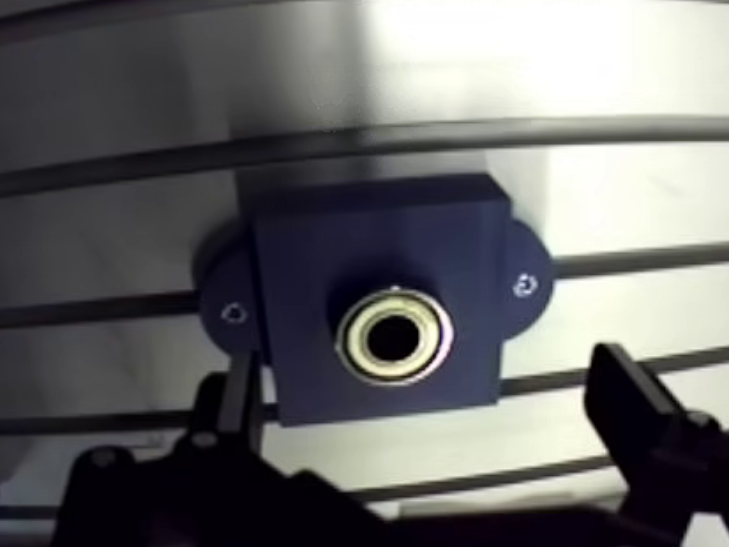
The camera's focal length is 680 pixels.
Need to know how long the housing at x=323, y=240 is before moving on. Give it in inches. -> That's around 4.7 inches.
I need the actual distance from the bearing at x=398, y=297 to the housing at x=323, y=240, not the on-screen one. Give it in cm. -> Close to 2.7 centimetres.
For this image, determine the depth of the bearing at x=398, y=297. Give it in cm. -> Its depth is about 19.5 centimetres.
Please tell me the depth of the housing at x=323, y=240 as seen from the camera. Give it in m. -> Approximately 0.193 metres.
